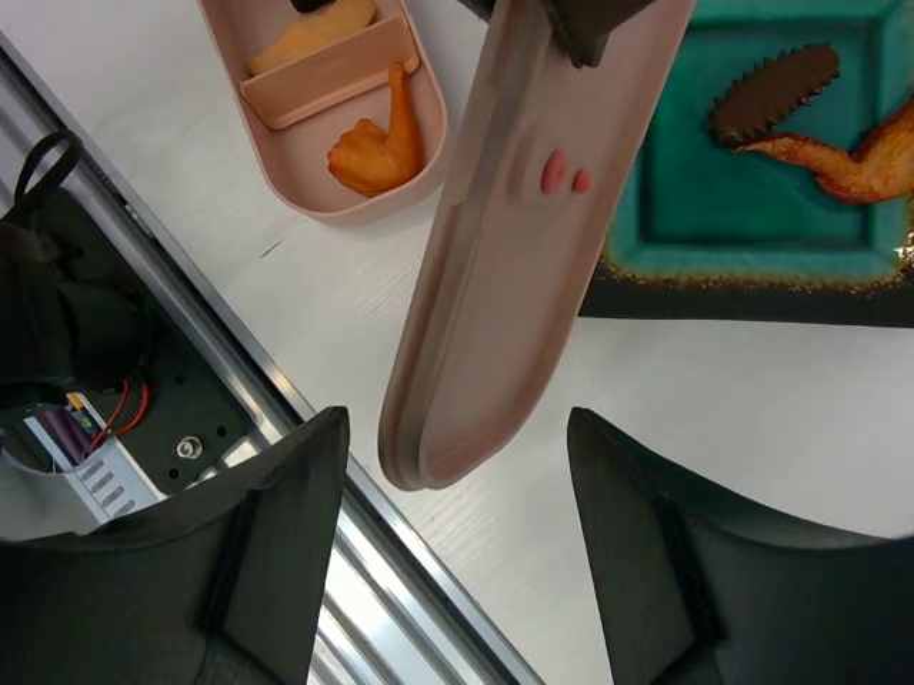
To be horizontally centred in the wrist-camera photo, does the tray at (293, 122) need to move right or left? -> right
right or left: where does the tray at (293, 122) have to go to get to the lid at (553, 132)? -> right
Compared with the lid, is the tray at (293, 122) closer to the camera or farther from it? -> farther
